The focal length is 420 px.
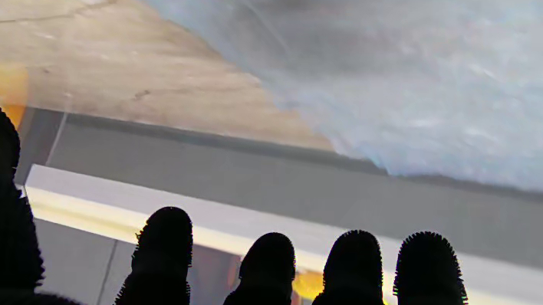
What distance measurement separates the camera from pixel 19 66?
1.117 ft

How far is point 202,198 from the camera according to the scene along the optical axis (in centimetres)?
49.8

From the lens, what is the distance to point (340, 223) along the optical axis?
0.465 m

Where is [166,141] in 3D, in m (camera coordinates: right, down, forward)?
(-0.138, -0.014, 0.532)

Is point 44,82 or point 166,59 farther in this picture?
point 44,82

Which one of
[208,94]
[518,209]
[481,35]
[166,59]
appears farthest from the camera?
[518,209]

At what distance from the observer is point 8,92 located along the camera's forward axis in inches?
19.59

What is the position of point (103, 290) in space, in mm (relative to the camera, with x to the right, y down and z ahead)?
(-200, 165, 484)

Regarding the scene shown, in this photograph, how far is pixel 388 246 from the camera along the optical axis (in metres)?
0.451

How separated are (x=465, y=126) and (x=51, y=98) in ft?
1.433

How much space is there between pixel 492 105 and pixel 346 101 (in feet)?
0.267

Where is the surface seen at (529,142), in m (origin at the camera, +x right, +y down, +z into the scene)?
(0.173, -0.007, 0.304)

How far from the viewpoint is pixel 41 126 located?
572 millimetres

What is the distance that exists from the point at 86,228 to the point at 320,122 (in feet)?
1.114

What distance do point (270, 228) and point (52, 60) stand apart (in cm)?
28.4

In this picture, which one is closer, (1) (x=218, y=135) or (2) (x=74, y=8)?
(2) (x=74, y=8)

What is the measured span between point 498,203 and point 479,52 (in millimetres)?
318

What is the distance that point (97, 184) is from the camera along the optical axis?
20.81 inches

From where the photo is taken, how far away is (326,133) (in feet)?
1.298

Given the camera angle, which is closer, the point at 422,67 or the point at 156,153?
the point at 422,67

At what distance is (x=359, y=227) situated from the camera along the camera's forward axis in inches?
18.15

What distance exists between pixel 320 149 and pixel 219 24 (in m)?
0.315

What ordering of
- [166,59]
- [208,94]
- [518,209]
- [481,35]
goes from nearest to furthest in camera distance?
[481,35] → [166,59] → [208,94] → [518,209]
